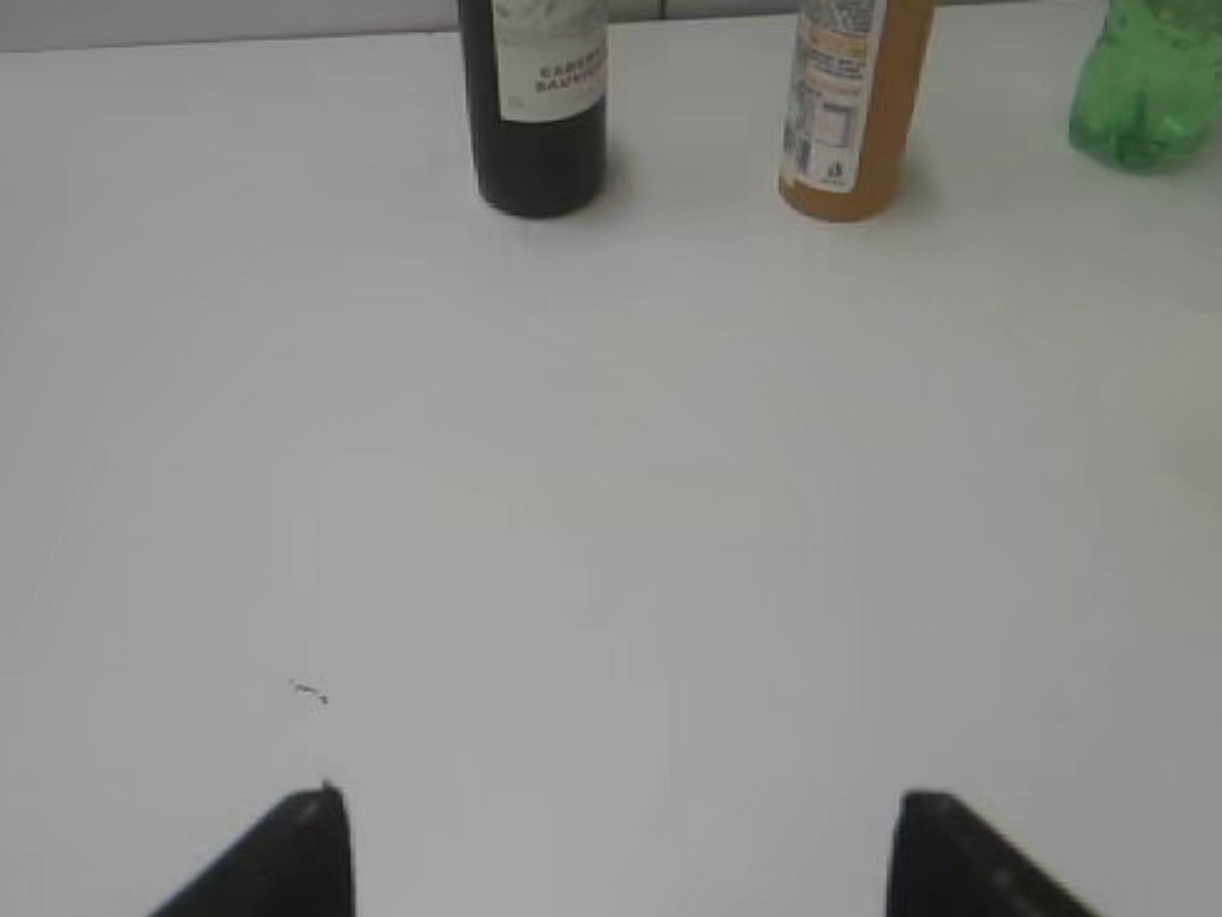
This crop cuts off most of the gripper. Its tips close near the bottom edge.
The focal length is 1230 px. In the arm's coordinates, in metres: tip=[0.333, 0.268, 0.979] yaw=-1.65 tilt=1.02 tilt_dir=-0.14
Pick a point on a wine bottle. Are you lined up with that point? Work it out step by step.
Wine bottle: pixel (542, 106)
Spot straight below the gripper: below the picture
Error right in the picture: about -0.010 m
Error up in the picture: about 0.408 m
Picture right, in the arm's axes = (cos(yaw), sin(yaw)) = (cos(-1.65), sin(-1.65)) = (-0.079, -0.997)
Picture up, in the arm's axes = (-sin(yaw), cos(yaw)) = (0.997, -0.079)
Move = error right * picture right + error up * picture up = -0.010 * (-0.079, -0.997) + 0.408 * (0.997, -0.079) = (0.408, -0.022) m
Goal = tip + move = (0.333, 0.268) + (0.408, -0.022) = (0.741, 0.246) m
Distance to move = sqrt(0.408^2 + (-0.022)^2) = 0.409 m
Lined up (within 0.02 m)? 0.409 >= 0.02, so no
